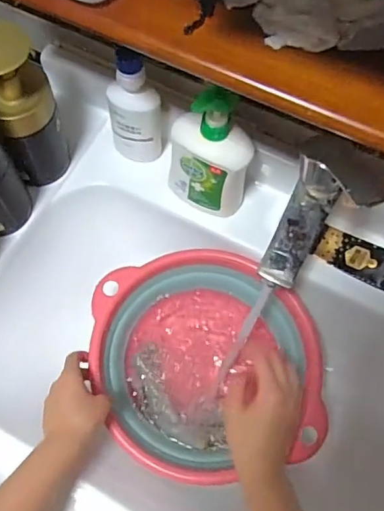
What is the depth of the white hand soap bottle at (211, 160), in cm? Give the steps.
Edge pixels: (211, 86), (211, 214)
True size ≈ 14.4 cm
Apparent size = 214 - 86 = 128 px
Focal length ≈ 480 px
Distance = focal length × true size / apparent size = 480 × 14.4 / 128 = 54.0 cm
